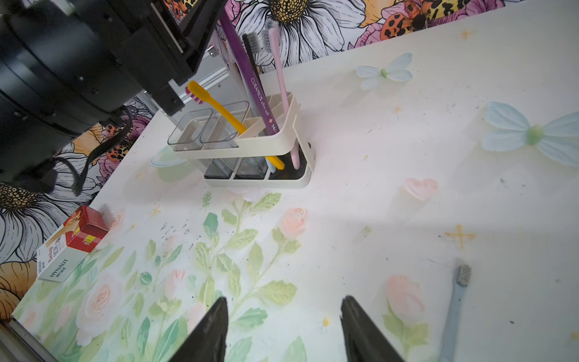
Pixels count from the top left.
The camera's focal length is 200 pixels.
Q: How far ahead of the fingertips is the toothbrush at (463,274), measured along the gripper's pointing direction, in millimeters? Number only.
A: 89
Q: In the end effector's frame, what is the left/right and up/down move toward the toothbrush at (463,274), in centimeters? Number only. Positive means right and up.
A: [18.4, -7.9]
